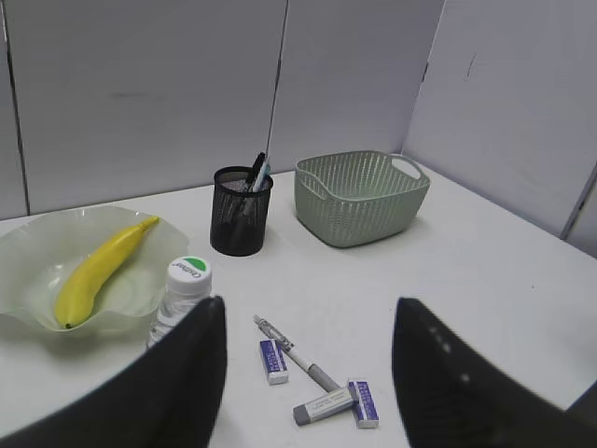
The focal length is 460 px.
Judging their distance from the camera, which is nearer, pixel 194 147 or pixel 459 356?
pixel 459 356

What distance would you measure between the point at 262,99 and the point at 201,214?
239mm

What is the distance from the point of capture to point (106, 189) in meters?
0.70

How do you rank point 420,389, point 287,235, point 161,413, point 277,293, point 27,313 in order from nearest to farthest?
point 161,413 → point 420,389 → point 27,313 → point 277,293 → point 287,235

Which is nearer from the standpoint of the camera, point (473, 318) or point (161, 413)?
point (161, 413)

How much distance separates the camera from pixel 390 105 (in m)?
1.00

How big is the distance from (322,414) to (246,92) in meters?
0.53

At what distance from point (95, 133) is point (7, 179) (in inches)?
4.95

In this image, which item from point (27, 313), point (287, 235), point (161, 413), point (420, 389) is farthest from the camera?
point (287, 235)

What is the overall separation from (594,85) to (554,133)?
0.10m

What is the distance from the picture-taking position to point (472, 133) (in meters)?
0.94

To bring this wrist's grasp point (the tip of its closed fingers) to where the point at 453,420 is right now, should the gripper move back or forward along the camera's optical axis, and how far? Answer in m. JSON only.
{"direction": "back", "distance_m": 0.042}

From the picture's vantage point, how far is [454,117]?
0.96m

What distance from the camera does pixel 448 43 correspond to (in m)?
0.95

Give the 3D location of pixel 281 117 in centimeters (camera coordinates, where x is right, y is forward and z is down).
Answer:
(-3.2, 83.8, -16.1)

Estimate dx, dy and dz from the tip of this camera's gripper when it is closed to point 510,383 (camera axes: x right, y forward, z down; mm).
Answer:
(34, -40, -5)

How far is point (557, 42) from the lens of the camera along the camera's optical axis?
0.78 meters

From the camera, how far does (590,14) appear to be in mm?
735

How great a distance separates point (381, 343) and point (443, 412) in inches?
18.17

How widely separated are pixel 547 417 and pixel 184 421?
2.37 inches

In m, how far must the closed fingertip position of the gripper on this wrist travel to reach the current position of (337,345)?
0.41

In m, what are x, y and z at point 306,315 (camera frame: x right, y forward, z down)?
(0.009, 0.540, 0.130)

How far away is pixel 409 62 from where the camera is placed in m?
0.97

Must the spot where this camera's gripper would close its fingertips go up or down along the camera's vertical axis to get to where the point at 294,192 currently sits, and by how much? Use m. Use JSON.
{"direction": "up", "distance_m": 0.056}

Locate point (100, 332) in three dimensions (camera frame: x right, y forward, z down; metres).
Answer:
(-0.201, 0.467, 0.129)

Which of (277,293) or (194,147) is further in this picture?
(194,147)

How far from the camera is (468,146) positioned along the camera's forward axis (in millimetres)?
946
